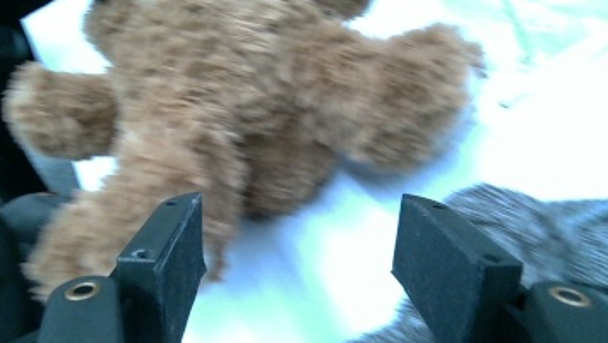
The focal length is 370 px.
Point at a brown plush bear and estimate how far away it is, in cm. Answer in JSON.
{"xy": [247, 90], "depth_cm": 18.1}
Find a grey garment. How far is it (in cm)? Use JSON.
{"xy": [564, 235], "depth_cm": 17.5}
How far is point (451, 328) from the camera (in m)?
0.077
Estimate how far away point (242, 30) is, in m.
0.180
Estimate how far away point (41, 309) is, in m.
0.286
